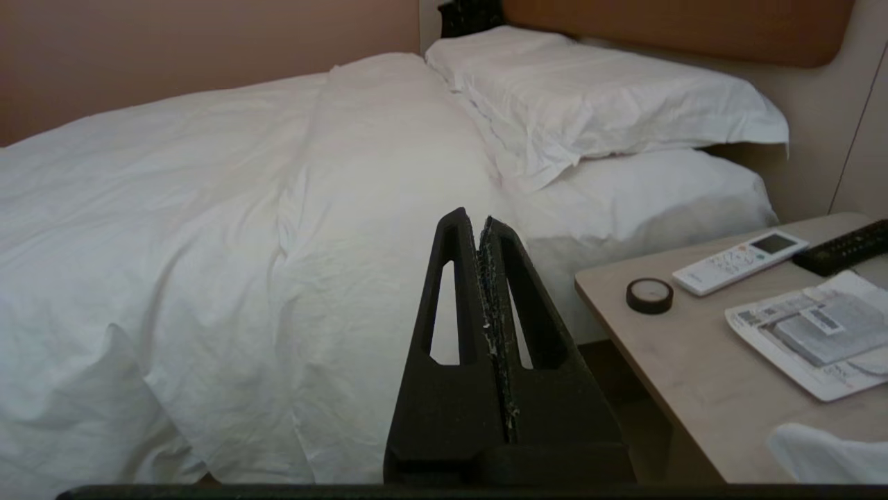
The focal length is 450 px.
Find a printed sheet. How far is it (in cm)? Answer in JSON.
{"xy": [805, 334], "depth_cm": 47.3}
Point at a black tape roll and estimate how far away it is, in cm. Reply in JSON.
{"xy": [649, 295], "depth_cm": 57.8}
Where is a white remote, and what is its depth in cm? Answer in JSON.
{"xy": [739, 261], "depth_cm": 60.0}
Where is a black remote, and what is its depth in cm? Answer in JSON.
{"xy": [842, 247], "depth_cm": 59.9}
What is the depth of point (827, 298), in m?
0.513
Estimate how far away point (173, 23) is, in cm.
244.4
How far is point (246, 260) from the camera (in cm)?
65.5
